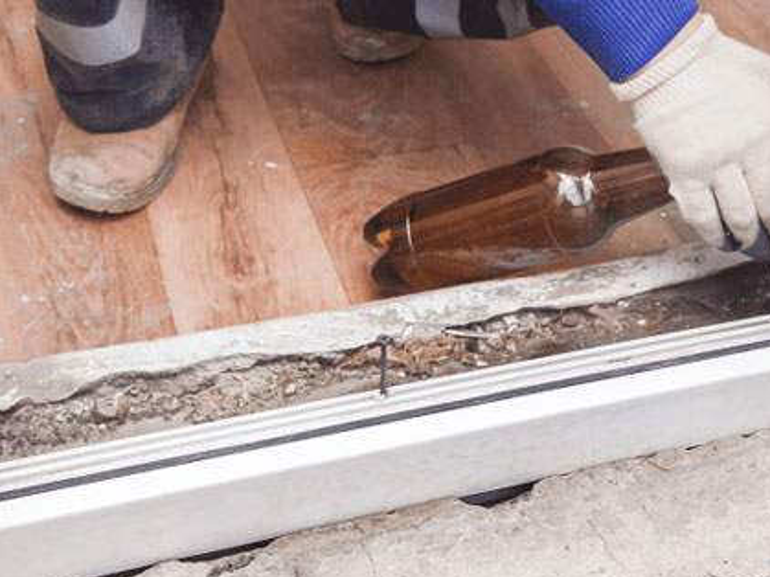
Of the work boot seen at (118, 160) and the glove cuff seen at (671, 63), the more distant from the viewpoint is the work boot.
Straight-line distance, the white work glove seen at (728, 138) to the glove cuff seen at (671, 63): 7 centimeters.
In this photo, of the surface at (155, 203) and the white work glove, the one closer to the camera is the white work glove.
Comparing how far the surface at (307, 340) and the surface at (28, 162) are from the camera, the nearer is the surface at (307, 340).
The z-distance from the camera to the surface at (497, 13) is 152 centimeters.
